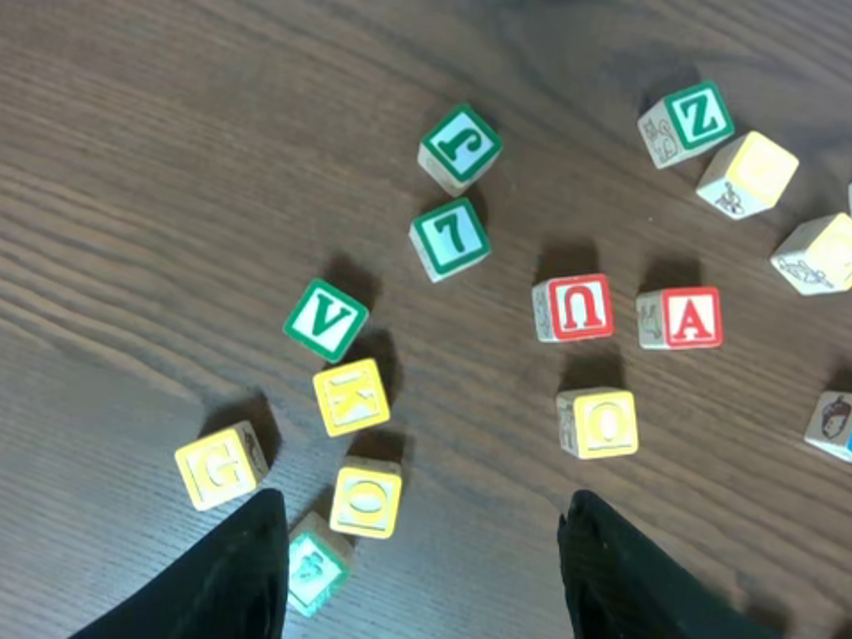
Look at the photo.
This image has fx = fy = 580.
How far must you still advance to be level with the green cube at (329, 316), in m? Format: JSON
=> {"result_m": 0.173}
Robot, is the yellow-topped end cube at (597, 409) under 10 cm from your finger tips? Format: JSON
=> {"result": false}
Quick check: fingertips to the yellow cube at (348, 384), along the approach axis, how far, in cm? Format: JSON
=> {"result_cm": 15.9}
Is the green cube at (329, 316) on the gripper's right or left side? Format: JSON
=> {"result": "left"}
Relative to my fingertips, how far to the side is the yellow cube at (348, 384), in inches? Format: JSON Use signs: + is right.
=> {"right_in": -1.3}
